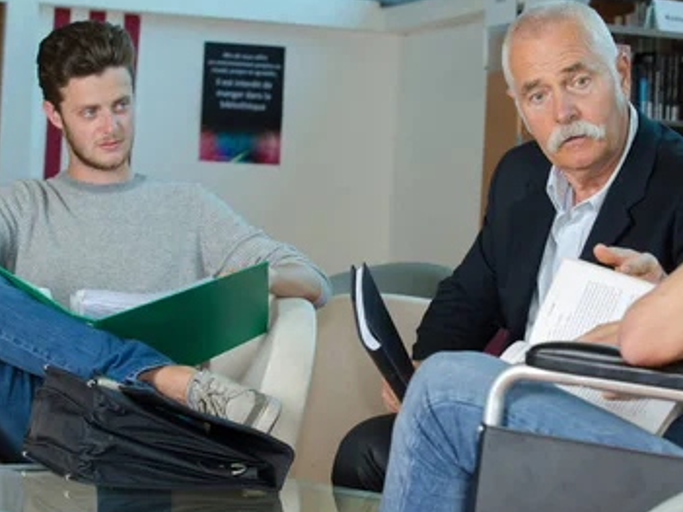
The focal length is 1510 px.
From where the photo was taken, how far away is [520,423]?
1.80 meters

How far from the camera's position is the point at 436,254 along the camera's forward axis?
8235 mm

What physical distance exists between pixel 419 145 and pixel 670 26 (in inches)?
110

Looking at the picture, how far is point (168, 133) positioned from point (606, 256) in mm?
6780

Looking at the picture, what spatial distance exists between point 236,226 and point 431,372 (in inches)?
67.8

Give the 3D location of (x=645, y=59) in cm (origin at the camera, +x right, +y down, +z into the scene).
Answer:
(127, -82, 627)

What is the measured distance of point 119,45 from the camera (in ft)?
11.5

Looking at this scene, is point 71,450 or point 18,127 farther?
point 18,127

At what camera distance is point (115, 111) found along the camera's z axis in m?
3.47

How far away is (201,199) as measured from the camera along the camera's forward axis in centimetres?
354

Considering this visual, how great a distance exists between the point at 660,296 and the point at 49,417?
1353 millimetres

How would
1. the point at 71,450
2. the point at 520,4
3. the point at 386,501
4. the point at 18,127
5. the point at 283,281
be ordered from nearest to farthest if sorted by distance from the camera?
the point at 386,501 → the point at 71,450 → the point at 283,281 → the point at 520,4 → the point at 18,127

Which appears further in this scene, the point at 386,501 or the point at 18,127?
the point at 18,127

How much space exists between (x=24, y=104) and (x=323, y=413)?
527 centimetres

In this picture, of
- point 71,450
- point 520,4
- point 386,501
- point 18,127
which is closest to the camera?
point 386,501

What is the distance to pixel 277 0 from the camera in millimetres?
8652

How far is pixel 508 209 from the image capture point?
2.82 m

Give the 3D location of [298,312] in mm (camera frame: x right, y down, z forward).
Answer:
(-92, 121, 3255)

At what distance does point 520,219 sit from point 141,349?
762 millimetres

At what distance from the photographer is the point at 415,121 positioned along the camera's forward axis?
875cm

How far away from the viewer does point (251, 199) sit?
882 cm

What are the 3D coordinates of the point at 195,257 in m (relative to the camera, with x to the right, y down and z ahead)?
(-0.34, 0.00, 3.51)

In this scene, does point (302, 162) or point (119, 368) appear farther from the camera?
point (302, 162)
